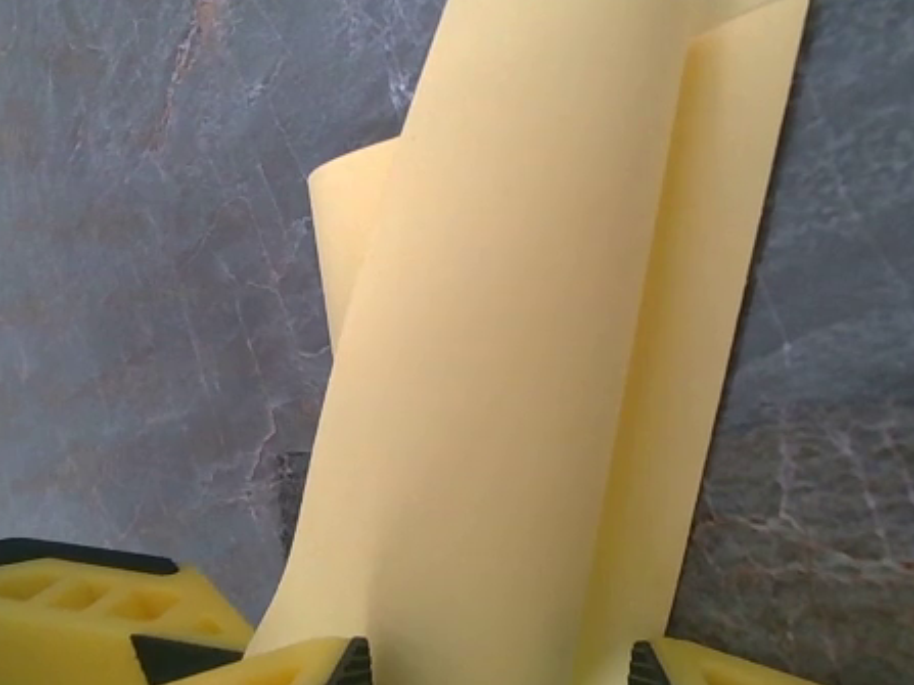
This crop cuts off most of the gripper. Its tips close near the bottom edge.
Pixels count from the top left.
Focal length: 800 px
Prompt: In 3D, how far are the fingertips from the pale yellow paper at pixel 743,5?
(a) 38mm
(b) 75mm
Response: b

